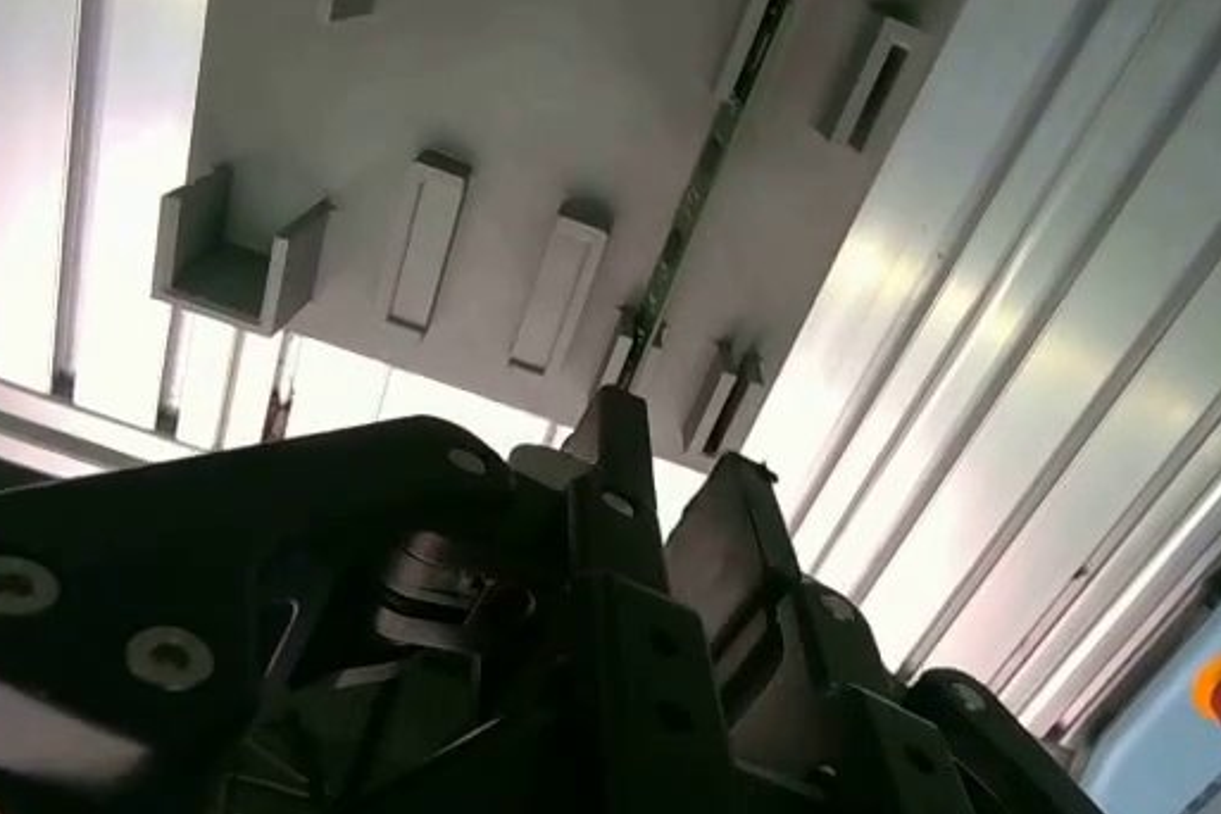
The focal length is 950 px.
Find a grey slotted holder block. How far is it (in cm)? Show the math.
Pixel: (215, 277)
Edges: (160, 222), (315, 274)
Apparent size = √((315 − 160)² + (274 − 222)²) = 163 px
Actual size ≈ 4.8 cm
Depth = focal length × actual size / apparent size = 950 × 4.8 / 163 = 28.0 cm
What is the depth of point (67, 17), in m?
0.287
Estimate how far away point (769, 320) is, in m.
0.320
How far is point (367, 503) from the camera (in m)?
0.099
